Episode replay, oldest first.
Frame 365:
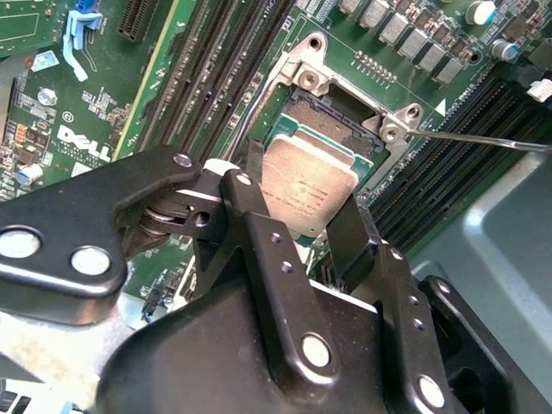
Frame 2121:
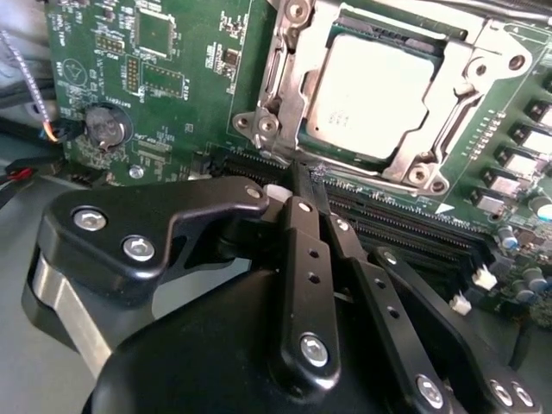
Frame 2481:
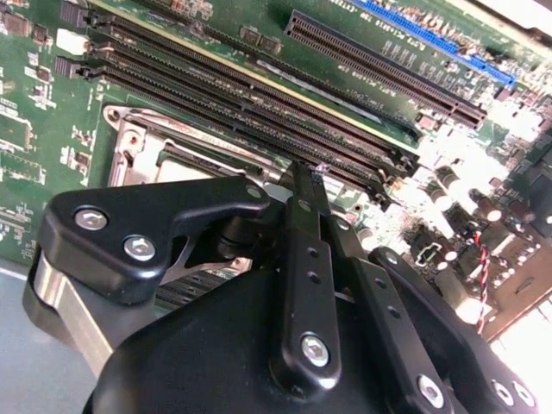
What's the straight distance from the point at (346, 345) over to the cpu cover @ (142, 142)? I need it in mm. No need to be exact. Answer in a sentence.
The direct distance between the point at (346, 345) and the cpu cover @ (142, 142) works out to 126 mm.
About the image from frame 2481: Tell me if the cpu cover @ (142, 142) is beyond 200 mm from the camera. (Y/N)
N
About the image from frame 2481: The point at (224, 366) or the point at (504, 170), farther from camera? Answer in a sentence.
Of the point at (224, 366) and the point at (504, 170), the one farther from the camera is the point at (504, 170).
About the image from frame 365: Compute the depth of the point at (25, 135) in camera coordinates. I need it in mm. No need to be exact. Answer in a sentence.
The point at (25, 135) sits 166 mm from the camera.
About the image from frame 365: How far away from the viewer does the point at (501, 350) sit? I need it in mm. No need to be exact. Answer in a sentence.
From the lens, the point at (501, 350) is about 93 mm away.
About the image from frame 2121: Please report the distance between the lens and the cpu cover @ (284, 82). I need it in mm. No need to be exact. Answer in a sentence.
Relative to the camera, the cpu cover @ (284, 82) sits at a depth of 138 mm.
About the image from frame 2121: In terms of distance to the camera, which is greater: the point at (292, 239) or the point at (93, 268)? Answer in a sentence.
For the point at (292, 239) versus the point at (93, 268), the deeper object is the point at (292, 239).
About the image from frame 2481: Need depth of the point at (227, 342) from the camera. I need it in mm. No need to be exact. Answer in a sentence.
The estimated depth of the point at (227, 342) from the camera is 65 mm.
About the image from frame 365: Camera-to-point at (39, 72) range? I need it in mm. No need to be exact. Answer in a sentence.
The point at (39, 72) has a depth from the camera of 150 mm.
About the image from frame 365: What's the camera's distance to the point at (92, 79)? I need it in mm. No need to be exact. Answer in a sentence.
The camera is separated from the point at (92, 79) by 152 mm.
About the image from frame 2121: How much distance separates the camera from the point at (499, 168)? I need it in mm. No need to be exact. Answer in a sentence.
From the lens, the point at (499, 168) is about 145 mm away.
